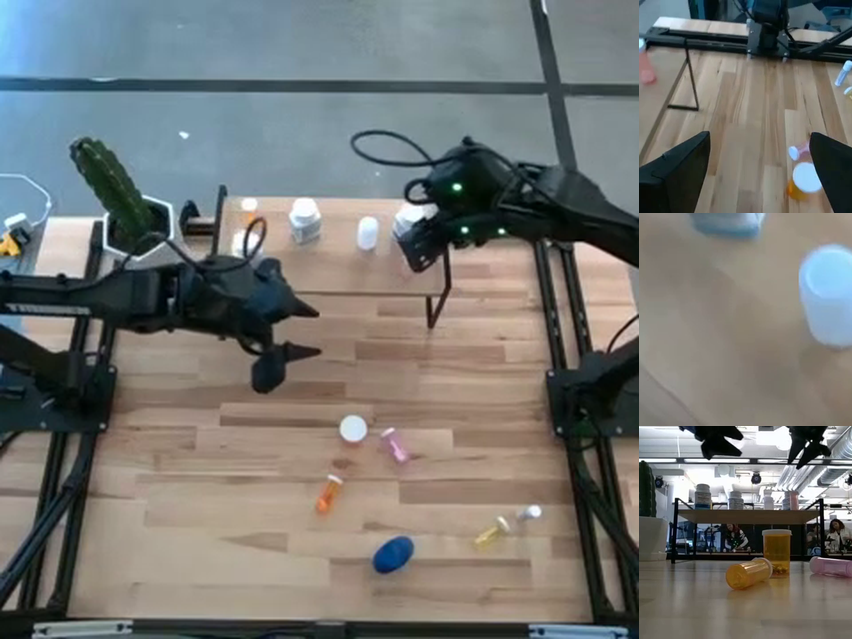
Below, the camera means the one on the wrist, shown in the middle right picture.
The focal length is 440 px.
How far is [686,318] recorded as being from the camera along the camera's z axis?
0.287 metres

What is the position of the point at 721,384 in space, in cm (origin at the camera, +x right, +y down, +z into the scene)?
(-1.4, 3.9, 26.5)

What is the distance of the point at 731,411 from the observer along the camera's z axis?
0.844 ft

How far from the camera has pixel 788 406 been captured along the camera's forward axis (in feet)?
0.821

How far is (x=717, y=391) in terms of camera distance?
264 millimetres

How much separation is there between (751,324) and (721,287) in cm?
3.3

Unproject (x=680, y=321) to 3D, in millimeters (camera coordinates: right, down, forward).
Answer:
(-40, 2, 287)

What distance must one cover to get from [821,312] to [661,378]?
0.112 m

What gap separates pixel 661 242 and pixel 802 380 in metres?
0.135

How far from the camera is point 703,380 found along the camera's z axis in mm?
269

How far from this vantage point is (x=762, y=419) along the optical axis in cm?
25.1

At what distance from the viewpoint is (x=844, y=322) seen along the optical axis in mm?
229

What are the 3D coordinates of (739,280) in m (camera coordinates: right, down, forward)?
(-0.003, -0.024, 0.287)

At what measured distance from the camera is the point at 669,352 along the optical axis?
0.281 meters

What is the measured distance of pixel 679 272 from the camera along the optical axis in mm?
300
